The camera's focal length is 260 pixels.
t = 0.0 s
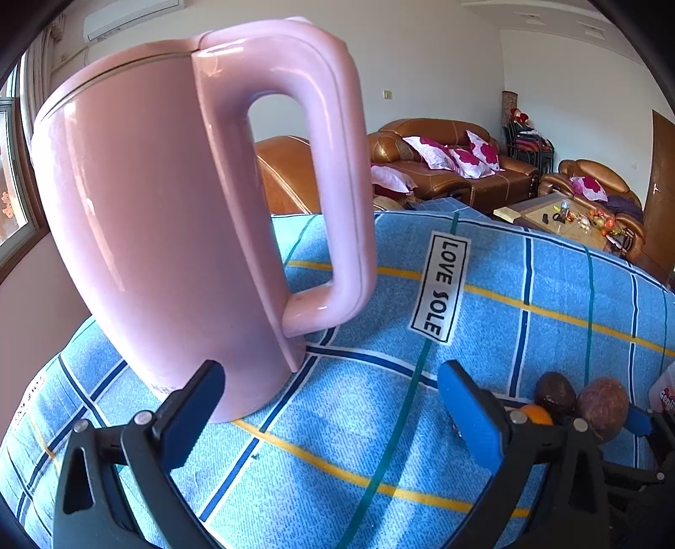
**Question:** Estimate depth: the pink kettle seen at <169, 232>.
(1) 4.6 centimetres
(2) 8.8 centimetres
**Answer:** (2) 8.8 centimetres

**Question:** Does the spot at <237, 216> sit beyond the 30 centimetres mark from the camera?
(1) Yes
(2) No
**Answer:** (2) No

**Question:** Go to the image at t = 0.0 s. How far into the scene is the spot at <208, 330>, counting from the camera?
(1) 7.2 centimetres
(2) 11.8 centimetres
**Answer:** (2) 11.8 centimetres

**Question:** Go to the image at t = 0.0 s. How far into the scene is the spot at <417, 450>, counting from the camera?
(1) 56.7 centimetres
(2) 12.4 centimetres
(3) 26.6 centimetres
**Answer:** (2) 12.4 centimetres

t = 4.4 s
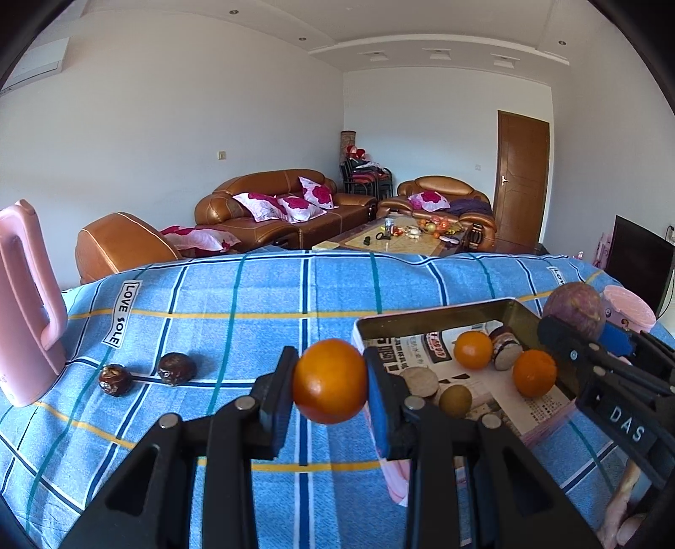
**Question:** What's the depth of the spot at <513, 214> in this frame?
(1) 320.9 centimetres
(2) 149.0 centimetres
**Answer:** (1) 320.9 centimetres

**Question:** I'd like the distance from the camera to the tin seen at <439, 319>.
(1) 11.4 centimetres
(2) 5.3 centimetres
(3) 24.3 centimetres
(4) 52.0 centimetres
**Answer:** (3) 24.3 centimetres

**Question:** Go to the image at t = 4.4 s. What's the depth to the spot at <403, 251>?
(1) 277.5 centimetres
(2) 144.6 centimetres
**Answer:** (2) 144.6 centimetres

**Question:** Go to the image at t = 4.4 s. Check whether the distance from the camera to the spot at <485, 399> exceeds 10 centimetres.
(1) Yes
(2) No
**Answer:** (1) Yes

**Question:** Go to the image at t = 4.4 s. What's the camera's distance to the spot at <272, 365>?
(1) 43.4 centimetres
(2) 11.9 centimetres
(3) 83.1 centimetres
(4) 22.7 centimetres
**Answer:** (4) 22.7 centimetres

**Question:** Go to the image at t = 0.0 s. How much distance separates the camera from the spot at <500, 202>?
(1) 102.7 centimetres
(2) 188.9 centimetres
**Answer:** (2) 188.9 centimetres

